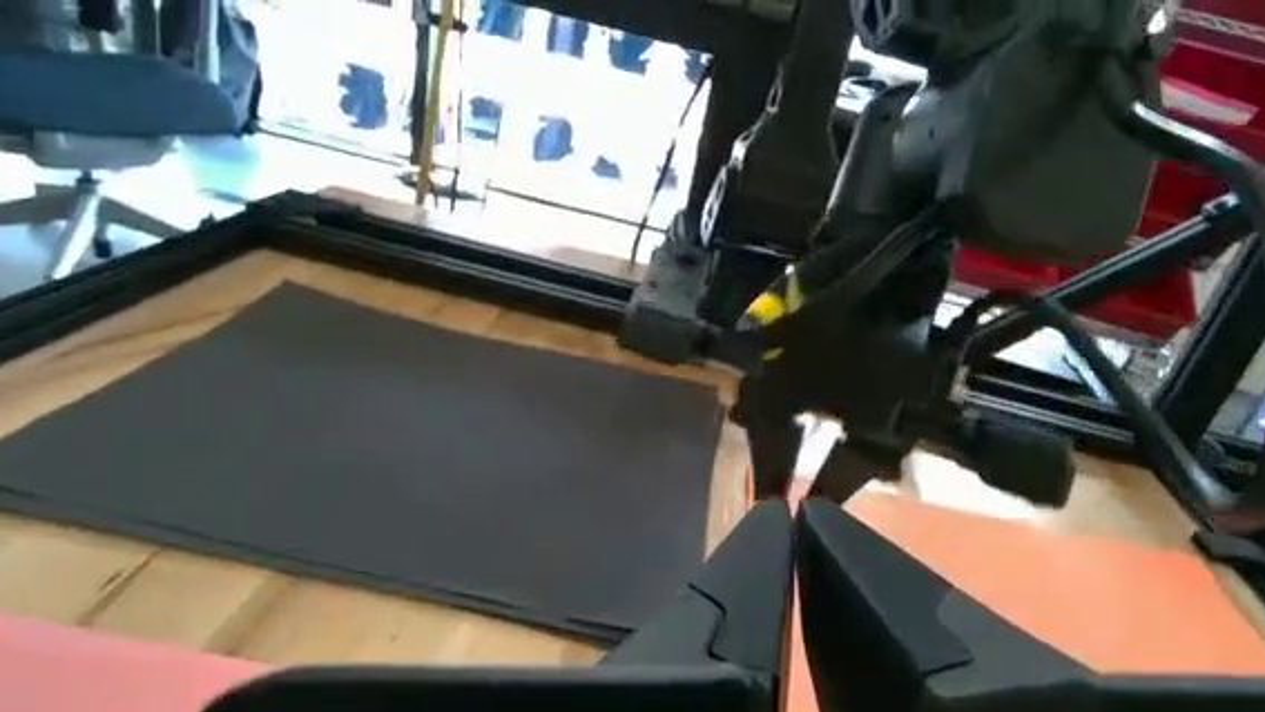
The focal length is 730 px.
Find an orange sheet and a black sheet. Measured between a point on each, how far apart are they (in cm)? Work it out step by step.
Orange sheet: pixel (1123, 601), depth ≈ 42.3 cm
Black sheet: pixel (349, 445), depth ≈ 36.7 cm
Offset across the image ≈ 43.7 cm
Depth offset = 42.3 − 36.7 = 5.6 cm
Straight-line distance = √(offset across the image² + depth offset²) = √(43.7² + 5.6²) = 44.1 cm
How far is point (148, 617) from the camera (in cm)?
25.9
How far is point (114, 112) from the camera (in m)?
1.701
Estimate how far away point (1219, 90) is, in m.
2.233
